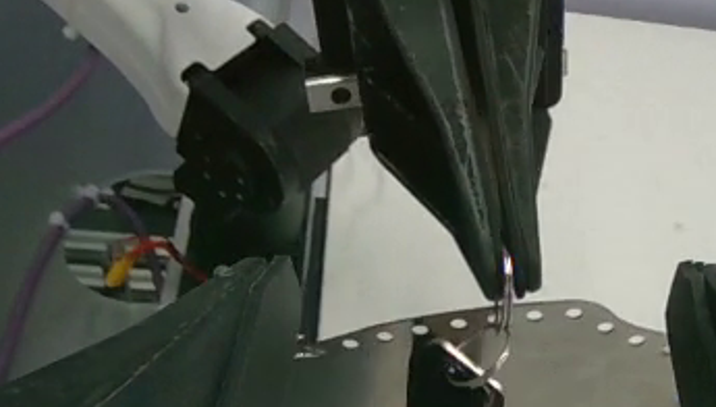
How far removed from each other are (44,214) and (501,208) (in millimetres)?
424

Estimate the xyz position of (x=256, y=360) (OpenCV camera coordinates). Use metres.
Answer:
(-0.014, 0.022, 0.132)

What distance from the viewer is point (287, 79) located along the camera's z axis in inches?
17.92

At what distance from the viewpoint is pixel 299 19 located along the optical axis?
0.703 meters

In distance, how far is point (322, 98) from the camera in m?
0.273

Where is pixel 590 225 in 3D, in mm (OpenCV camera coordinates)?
(161, 15, 607)

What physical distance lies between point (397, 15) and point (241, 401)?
11.6 cm

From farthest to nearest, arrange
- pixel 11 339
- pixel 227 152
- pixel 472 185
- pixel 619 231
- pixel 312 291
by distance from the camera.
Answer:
1. pixel 619 231
2. pixel 312 291
3. pixel 11 339
4. pixel 227 152
5. pixel 472 185

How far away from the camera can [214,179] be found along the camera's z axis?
1.547ft

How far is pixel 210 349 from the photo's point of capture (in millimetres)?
113

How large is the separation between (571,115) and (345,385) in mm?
497

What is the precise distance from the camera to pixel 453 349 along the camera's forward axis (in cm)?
21.1

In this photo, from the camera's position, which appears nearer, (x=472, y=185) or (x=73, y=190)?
(x=472, y=185)

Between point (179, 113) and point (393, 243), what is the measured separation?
0.174 m

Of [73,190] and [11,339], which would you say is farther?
[73,190]

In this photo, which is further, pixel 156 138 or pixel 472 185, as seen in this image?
pixel 156 138

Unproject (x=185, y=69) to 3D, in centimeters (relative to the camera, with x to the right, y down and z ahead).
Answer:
(-8.1, -6.5, 45.2)

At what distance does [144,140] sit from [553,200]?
276mm

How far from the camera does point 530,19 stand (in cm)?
21.4

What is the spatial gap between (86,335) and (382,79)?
33.8 cm

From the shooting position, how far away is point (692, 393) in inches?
5.13

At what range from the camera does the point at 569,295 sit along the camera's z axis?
0.568m

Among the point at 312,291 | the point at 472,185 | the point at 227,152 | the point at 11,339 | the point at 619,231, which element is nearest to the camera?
the point at 472,185
